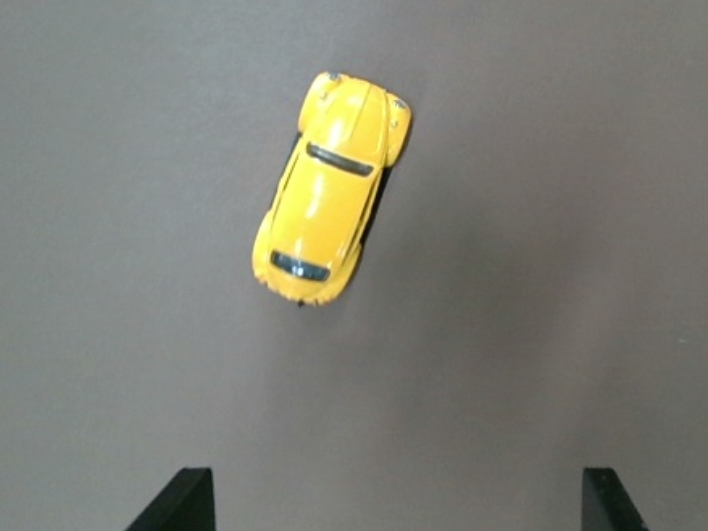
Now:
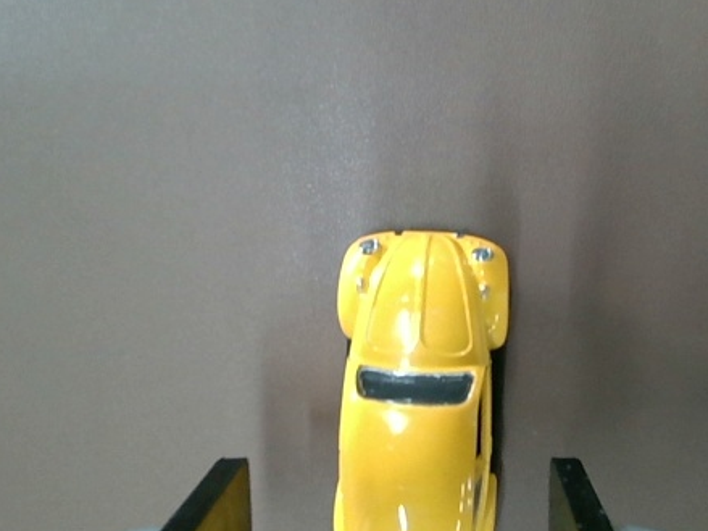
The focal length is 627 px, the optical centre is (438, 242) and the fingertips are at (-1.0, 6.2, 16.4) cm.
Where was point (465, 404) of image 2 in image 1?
[366, 178]
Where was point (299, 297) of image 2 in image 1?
[272, 98]
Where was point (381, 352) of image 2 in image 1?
[322, 139]
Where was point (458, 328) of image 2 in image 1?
[373, 139]
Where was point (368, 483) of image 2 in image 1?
[293, 204]
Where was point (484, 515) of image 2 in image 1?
[349, 262]
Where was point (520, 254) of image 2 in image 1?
[419, 115]
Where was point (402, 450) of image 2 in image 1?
[320, 190]
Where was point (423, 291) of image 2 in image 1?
[359, 113]
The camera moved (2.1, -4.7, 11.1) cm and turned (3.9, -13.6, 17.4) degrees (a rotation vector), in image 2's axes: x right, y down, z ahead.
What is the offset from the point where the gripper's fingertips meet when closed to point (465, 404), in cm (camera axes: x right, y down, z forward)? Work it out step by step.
In image 1: (366, 178)
Lens distortion: small
Corrected for the turn = (366, 178) rotated by (-3.9, 13.6, -17.4) degrees = (504, 222)
Disparity in y = 222 − 404 = -182 px
Pixels from centre = 222 − 242 = -20 px
Depth = (focal length × move down − pixels from centre × move ahead) / disparity = (627 × (-4.7) − (-20) × 11.1) / (-182) = (-2946.9 − (-222)) / (-182) = -2724.9 / (-182) = 15.0 cm
Right of the camera = (x − centre x) × depth / focal length = (465 − 438) × 15.0 / 627 = 0.6 cm
Down from the camera = (y − centre y) × depth / focal length = (404 − 242) × 15.0 / 627 = 3.9 cm
From the fingertips = (right, down, depth) − fingertips = (0.6, 3.9, 15.0) − (-1.0, 6.2, 16.4) = (1.6, -2.3, -1.4) cm
Between the fingers? no
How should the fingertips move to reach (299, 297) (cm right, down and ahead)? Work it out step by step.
In image 1: (272, 98)
Lens distortion: small
Corrected for the turn = (272, 98) rotated by (-3.9, 13.6, -17.4) degrees = (396, 178)
Disparity in y = 178 − 297 = -119 px
Pixels from centre = 178 − 242 = -64 px
Depth = (focal length × move down − pixels from centre × move ahead) / disparity = (627 × (-4.7) − (-64) × 11.1) / (-119) = (-2946.9 − (-710.4)) / (-119) = -2236.5 / (-119) = 18.8 cm
Right of the camera = (x − centre x) × depth / focal length = (299 − 438) × 18.8 / 627 = -4.2 cm
Down from the camera = (y − centre y) × depth / focal length = (297 − 242) × 18.8 / 627 = 1.6 cm
From the fingertips = (right, down, depth) − fingertips = (-4.2, 1.6, 18.8) − (-1.0, 6.2, 16.4) = (-3.2, -4.6, 2.4) cm
Between the fingers? no
